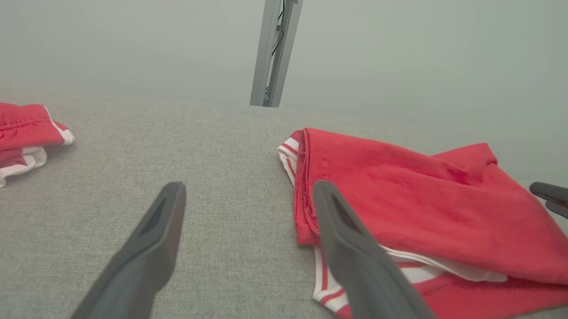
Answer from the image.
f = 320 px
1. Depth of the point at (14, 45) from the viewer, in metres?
0.586 metres or so.
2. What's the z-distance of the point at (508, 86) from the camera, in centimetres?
I'd say 80.5 centimetres.
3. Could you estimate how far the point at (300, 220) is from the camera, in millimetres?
Roughly 235 millimetres from the viewpoint.
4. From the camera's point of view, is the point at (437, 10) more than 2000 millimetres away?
no
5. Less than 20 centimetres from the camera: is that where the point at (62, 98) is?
no
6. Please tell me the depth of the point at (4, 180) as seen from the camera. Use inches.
8.4 inches or so.
